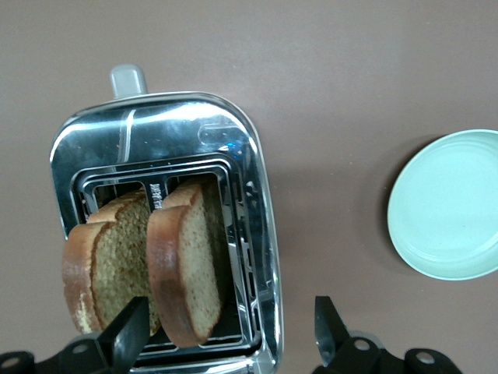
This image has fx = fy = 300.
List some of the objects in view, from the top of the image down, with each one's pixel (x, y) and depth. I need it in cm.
1. silver metal toaster: [137, 139]; 19.9 cm
2. mint green plate: [443, 209]; 39.5 cm
3. bread slice: [104, 267]; 18.7 cm
4. bread slice: [190, 275]; 18.7 cm

